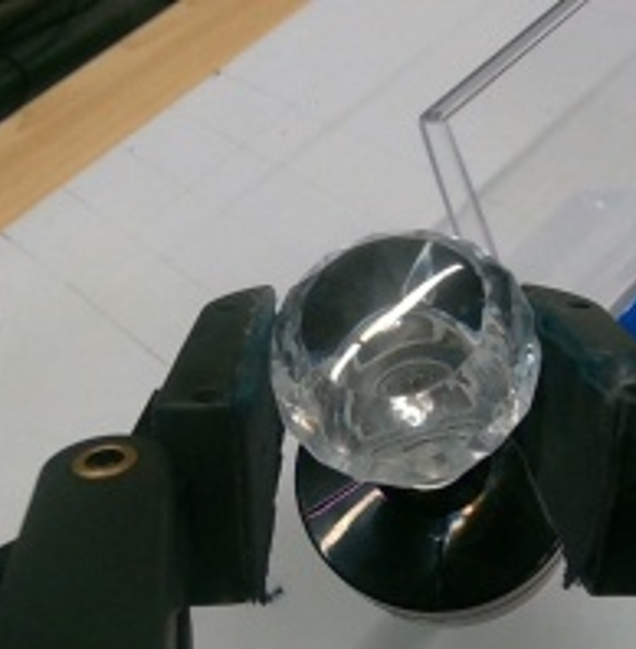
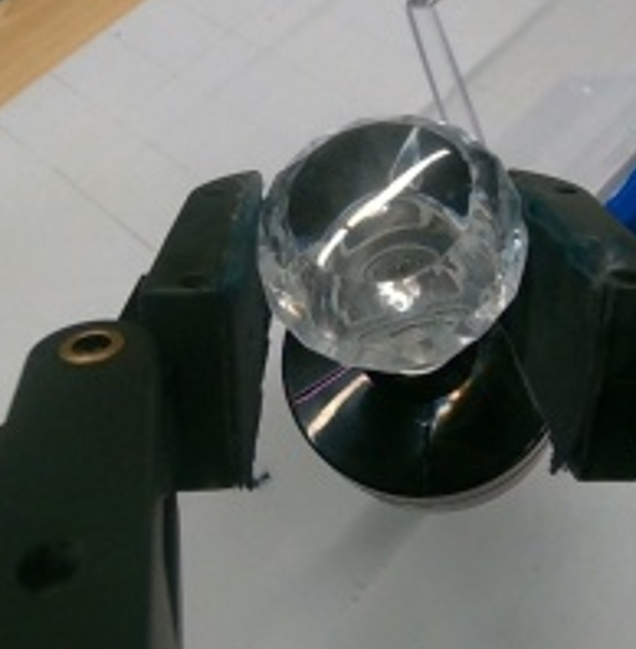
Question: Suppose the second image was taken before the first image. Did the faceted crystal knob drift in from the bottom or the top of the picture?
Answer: The top.

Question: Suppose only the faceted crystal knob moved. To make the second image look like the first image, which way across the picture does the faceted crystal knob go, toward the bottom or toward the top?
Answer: Toward the bottom.

